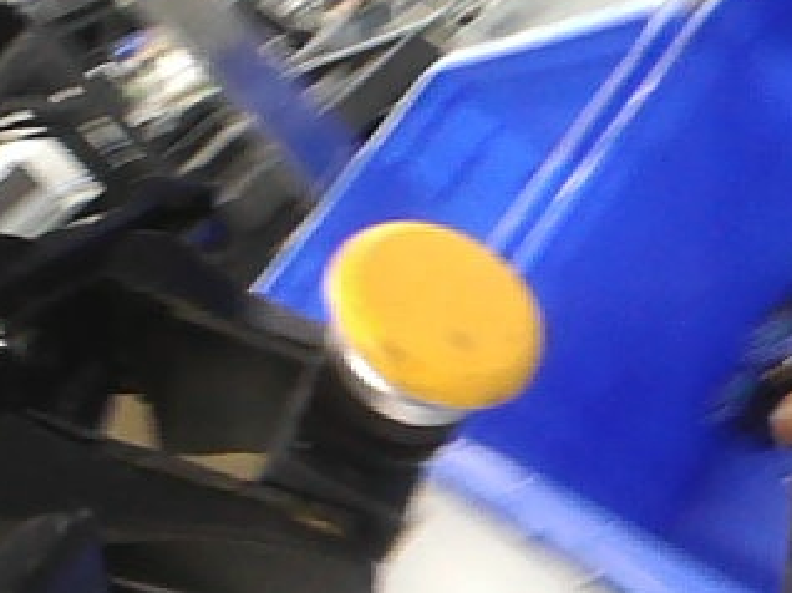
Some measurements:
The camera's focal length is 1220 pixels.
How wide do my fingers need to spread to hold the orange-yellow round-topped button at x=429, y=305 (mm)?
37 millimetres
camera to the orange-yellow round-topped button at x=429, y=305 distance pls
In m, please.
0.20 metres
